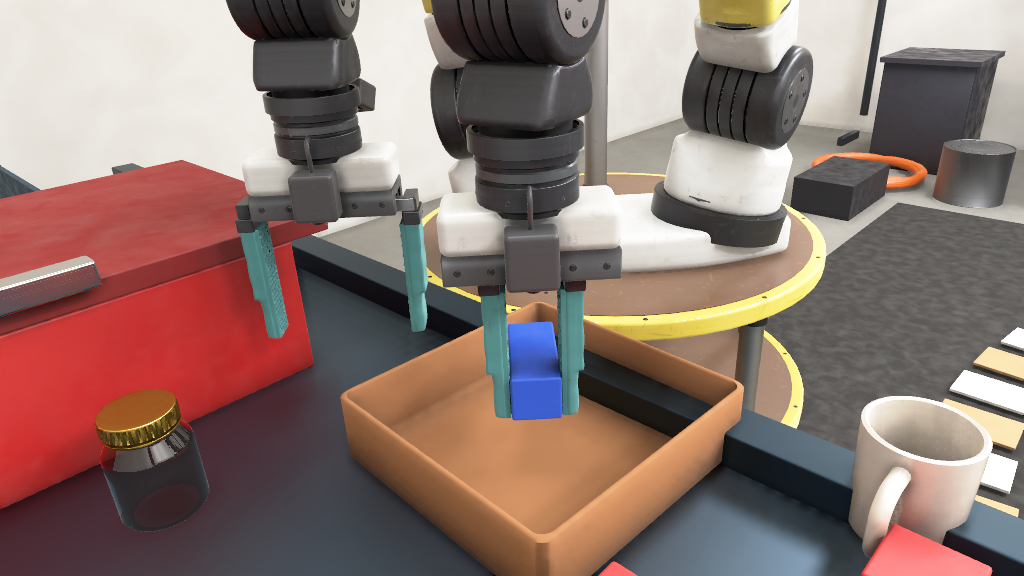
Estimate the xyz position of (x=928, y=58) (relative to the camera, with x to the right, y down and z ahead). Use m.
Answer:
(2.358, -1.300, 3.954)

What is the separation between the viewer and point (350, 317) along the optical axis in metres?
0.78

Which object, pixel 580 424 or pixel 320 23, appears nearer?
pixel 320 23

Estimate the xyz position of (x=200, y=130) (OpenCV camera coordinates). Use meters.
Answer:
(-1.361, -0.688, 3.051)

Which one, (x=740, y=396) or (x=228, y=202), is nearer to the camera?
(x=740, y=396)

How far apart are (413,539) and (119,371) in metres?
0.28

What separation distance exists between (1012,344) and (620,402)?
7.672 ft

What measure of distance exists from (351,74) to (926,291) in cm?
282.5

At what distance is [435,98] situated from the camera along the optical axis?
2.642ft

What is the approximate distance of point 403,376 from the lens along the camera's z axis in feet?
1.86

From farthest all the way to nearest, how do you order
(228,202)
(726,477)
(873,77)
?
(873,77), (228,202), (726,477)

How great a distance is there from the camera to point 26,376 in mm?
505

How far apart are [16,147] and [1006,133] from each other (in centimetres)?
544.0

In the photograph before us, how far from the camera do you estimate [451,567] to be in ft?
1.47

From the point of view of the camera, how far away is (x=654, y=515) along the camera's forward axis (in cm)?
47.0

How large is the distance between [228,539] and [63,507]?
0.14 meters

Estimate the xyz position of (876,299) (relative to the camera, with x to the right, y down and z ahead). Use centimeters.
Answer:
(140.3, 4.4, 268.9)

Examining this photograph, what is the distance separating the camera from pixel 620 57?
5054 millimetres

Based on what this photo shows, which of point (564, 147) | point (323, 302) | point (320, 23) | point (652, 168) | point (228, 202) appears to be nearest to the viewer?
point (564, 147)

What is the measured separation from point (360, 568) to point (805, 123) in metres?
5.70

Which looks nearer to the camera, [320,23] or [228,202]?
[320,23]

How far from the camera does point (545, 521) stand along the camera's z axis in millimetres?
474

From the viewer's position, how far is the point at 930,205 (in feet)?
11.98
